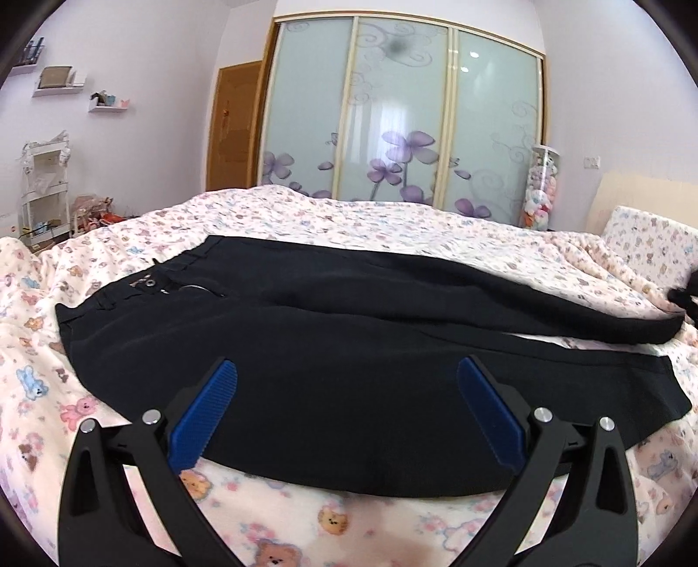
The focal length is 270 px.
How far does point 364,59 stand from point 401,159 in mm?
969

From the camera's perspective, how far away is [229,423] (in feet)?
0.483

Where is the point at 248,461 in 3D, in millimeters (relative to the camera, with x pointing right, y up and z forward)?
(-60, -104, 127)

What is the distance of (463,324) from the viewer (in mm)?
303

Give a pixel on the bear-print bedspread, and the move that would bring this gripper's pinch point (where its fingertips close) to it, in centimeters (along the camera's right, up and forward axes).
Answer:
(306,218), offset (-12.5, 23.3, 64.2)

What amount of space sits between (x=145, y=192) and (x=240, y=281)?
8.530ft

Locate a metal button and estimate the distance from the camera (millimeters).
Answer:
[151,284], 315 millimeters

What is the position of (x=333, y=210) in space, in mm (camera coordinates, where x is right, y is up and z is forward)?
(-54, 285, 984)

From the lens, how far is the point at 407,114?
5.859 ft

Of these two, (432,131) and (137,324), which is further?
(432,131)

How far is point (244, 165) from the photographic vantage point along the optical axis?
8.290ft

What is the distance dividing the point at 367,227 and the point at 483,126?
1.759 m

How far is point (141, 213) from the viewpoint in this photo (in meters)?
1.960

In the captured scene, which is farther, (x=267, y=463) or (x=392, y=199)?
(x=392, y=199)

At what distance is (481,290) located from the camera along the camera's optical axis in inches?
14.32

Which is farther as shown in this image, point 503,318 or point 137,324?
point 503,318

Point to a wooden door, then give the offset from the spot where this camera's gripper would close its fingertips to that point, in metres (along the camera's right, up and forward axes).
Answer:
(236, 127), offset (-1.271, 1.834, 2.341)

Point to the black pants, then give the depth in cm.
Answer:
[332, 349], 22.8 cm

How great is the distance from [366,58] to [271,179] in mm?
1378

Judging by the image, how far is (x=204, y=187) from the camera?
2831 millimetres

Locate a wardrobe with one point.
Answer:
[405,114]

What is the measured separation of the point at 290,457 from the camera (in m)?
0.134
